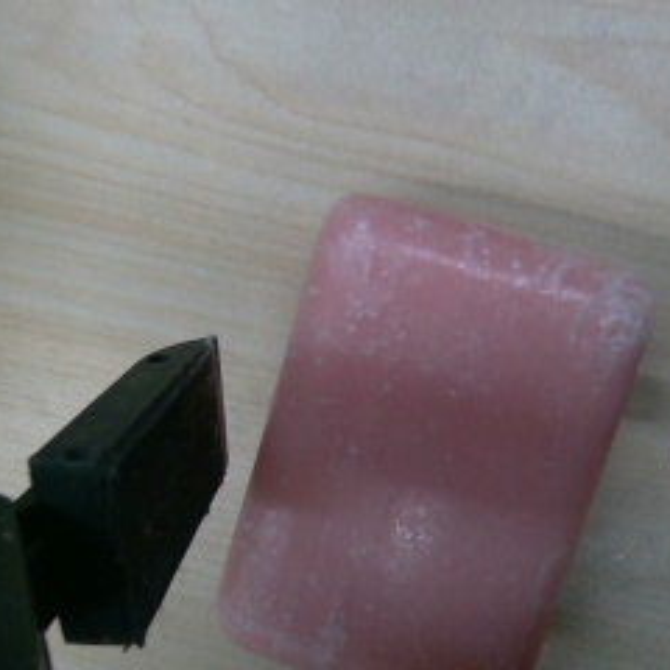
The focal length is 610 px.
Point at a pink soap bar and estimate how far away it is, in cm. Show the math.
Location: (467, 344)
Opposite edges: (272, 413), (588, 504)
Apparent size = sqrt((588 - 272)**2 + (504 - 413)**2) = 329 px
Real size ~ 5.0 cm
Depth = focal length * real size / apparent size = 610 * 5.0 / 329 = 9.3 cm
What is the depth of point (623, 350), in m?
0.087
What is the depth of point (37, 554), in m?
0.063
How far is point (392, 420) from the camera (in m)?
0.091
